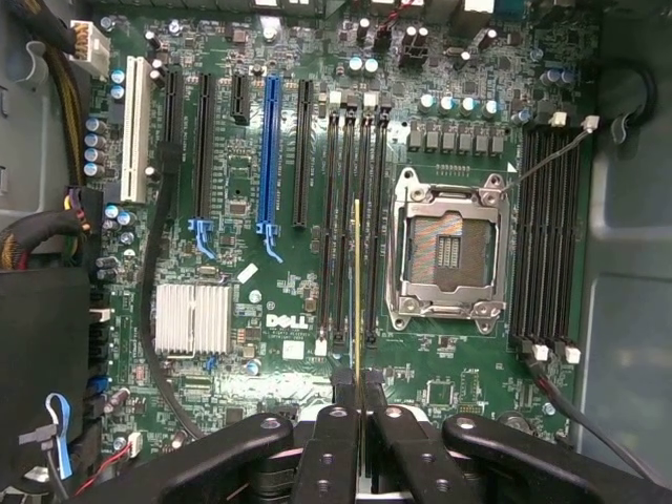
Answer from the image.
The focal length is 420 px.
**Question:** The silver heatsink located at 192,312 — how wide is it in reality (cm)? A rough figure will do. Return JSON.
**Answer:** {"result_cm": 5}

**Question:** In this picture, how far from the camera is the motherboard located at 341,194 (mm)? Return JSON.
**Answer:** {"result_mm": 261}

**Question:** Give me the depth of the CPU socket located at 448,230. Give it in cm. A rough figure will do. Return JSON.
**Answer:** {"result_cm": 26}

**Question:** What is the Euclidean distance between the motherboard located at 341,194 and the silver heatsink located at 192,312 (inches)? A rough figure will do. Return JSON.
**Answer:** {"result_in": 5}

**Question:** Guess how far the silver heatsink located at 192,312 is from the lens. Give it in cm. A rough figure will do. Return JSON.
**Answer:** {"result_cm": 26}

